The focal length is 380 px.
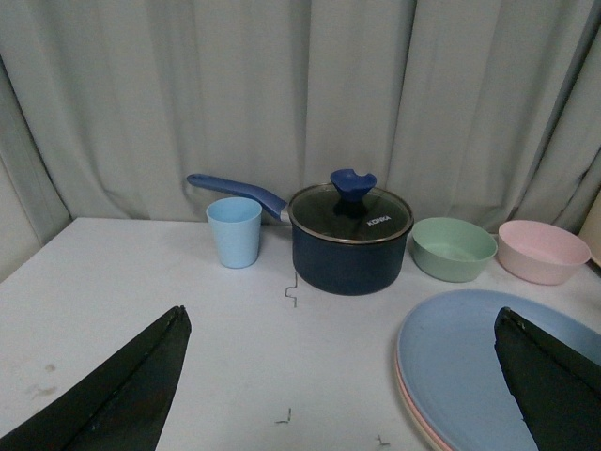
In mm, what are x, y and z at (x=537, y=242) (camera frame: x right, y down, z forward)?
(384, 19, 602)

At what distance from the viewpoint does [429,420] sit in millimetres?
318

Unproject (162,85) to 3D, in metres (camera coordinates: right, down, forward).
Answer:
(-0.188, -0.200, 0.509)

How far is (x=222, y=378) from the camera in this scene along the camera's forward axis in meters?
0.385

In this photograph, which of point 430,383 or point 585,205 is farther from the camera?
point 585,205

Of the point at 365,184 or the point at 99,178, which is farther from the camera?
the point at 99,178

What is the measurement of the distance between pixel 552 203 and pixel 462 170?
0.165 metres

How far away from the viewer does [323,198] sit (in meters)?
0.533

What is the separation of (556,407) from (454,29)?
0.485 meters

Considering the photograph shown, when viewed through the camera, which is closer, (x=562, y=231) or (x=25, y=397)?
(x=25, y=397)

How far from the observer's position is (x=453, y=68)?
476mm

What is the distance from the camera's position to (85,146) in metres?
0.573

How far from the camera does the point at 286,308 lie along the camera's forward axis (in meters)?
0.479

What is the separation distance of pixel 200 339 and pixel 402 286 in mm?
279

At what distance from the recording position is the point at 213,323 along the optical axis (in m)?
0.454

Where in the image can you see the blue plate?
(484, 367)

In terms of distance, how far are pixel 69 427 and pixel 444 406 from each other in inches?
14.39

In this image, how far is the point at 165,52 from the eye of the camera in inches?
19.23
